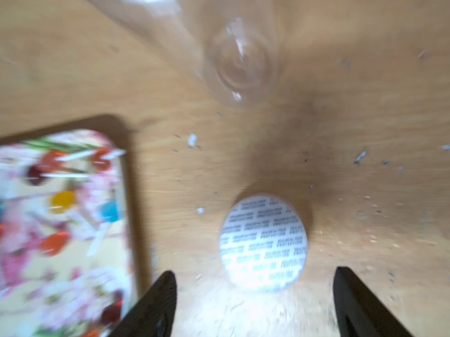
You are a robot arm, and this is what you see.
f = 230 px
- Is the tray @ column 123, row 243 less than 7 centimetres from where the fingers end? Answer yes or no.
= No.
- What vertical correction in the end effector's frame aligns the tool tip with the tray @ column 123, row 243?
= 3.7 centimetres down.
